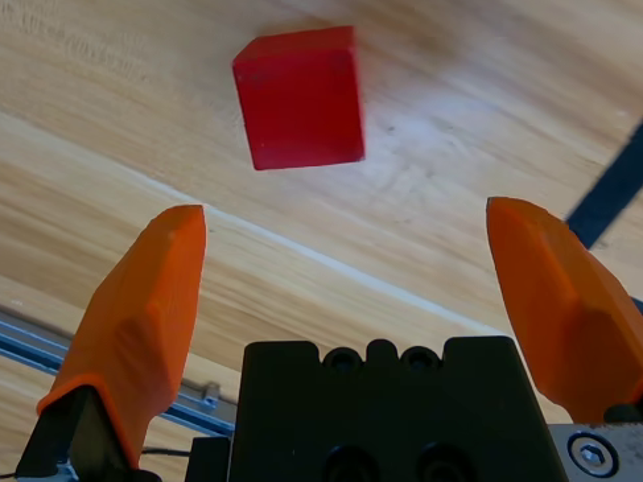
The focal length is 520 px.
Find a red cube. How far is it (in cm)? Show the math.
Location: (296, 78)
Edges: (242, 107), (358, 92)
Span in the image = √((358 − 242)² + (107 − 92)²) = 117 px
True span ≈ 3.8 cm
Depth = focal length × true span / span in the image = 520 × 3.8 / 117 = 16.9 cm
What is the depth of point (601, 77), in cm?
20.0
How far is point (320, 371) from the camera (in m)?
0.076
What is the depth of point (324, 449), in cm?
6.5
